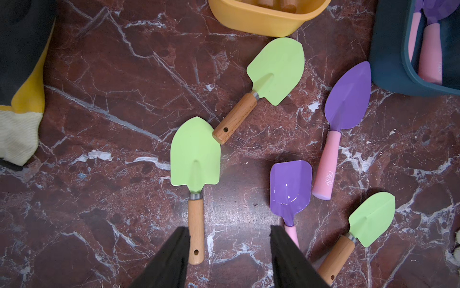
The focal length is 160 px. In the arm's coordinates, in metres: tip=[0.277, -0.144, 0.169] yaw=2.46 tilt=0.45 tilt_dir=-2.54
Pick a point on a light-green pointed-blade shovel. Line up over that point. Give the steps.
Light-green pointed-blade shovel: at (195, 149)
Going straight down, the gripper lands at: (214, 174)
Gap right in the image ≈ -0.030 m
Gap up in the image ≈ 0.036 m
Image right, in the arm's axes = (cos(yaw), sin(yaw)) = (cos(2.46), sin(2.46)) = (-0.777, 0.630)
Image up, in the arm's axes = (-sin(yaw), cos(yaw)) = (-0.630, -0.777)
Move = gap right × image right + gap up × image up = -0.030 × (-0.777, 0.630) + 0.036 × (-0.630, -0.777) = (0.001, -0.047) m
Goal = tip + move = (0.277, -0.144) + (0.001, -0.047) = (0.278, -0.191) m
Length of the move = √(0.001² + (-0.047)²) = 0.047 m
Lined up before the move (within 0.02 m)? 0.047 ≥ 0.02, so no
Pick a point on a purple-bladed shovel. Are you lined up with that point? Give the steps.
Purple-bladed shovel: at (347, 102)
Going straight down, the gripper lands at: (214, 174)
Gap right in the image ≈ 0.219 m
Gap up in the image ≈ 0.107 m
Image right, in the arm's axes = (cos(yaw), sin(yaw)) = (cos(2.46), sin(2.46)) = (-0.777, 0.630)
Image up, in the arm's axes = (-sin(yaw), cos(yaw)) = (-0.630, -0.777)
Move = gap right × image right + gap up × image up = 0.219 × (-0.777, 0.630) + 0.107 × (-0.630, -0.777) = (-0.238, 0.055) m
Goal = tip + move = (0.277, -0.144) + (-0.238, 0.055) = (0.039, -0.089) m
Length of the move = √((-0.238)² + 0.055²) = 0.244 m
Lined up (within 0.02 m)? 0.244 ≥ 0.02, so no
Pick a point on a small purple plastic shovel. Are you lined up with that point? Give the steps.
Small purple plastic shovel: at (290, 174)
Going straight down, the gripper lands at: (214, 174)
Gap right in the image ≈ 0.114 m
Gap up in the image ≈ 0.000 m
Image right, in the arm's axes = (cos(yaw), sin(yaw)) = (cos(2.46), sin(2.46)) = (-0.777, 0.630)
Image up, in the arm's axes = (-sin(yaw), cos(yaw)) = (-0.630, -0.777)
Move = gap right × image right + gap up × image up = 0.114 × (-0.777, 0.630) + 0.000 × (-0.630, -0.777) = (-0.089, 0.072) m
Goal = tip + move = (0.277, -0.144) + (-0.089, 0.072) = (0.188, -0.072) m
Length of the move = √((-0.089)² + 0.072²) = 0.114 m
Lined up (within 0.02 m)? 0.114 ≥ 0.02, so no
